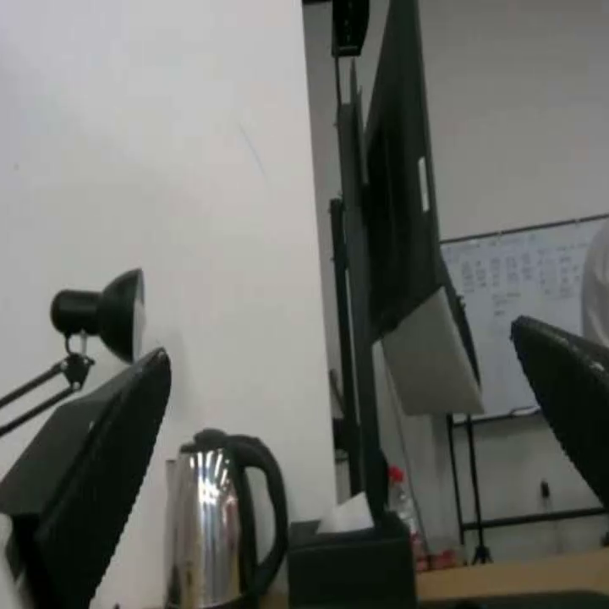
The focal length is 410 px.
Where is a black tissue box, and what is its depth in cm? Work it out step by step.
Location: (359, 569)
Opposite edges: (288, 560), (413, 560)
Apparent size = 413 - 288 = 125 px
Actual size ≈ 20.5 cm
Distance = focal length * actual size / apparent size = 410 * 20.5 / 125 = 67.2 cm
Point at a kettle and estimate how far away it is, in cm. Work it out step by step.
Location: (216, 572)
Opposite edges: (171, 518), (287, 523)
Apparent size = sqrt((287 - 171)^2 + (523 - 518)^2) = 116 px
Actual size ≈ 19.2 cm
Distance = focal length * actual size / apparent size = 410 * 19.2 / 116 = 67.9 cm
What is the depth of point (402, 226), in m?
0.862
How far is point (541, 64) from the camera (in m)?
2.831
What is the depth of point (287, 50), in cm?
89.4
